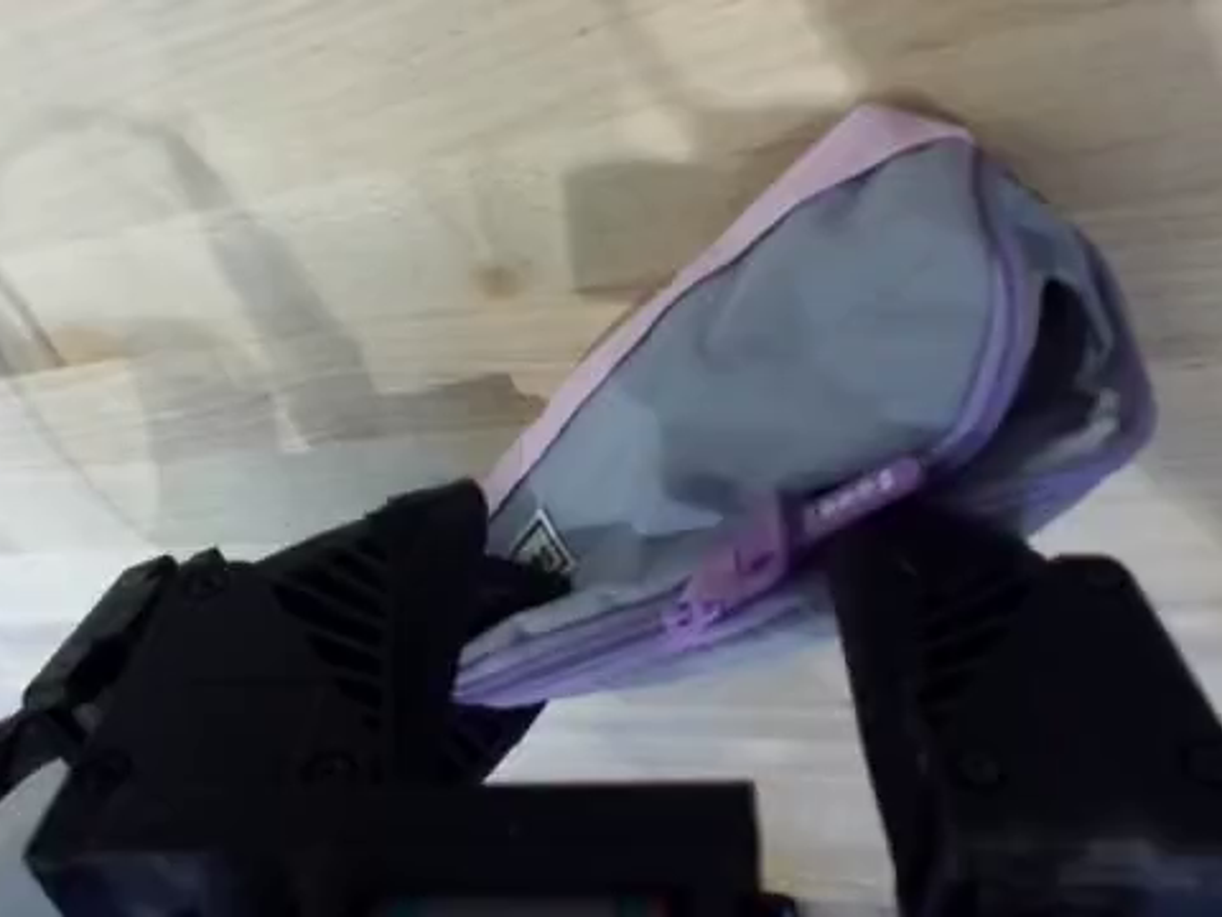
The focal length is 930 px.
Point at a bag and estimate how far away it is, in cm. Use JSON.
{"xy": [877, 357], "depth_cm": 18.5}
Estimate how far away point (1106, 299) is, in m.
0.207
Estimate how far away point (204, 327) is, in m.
0.331
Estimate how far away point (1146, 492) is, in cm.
26.6
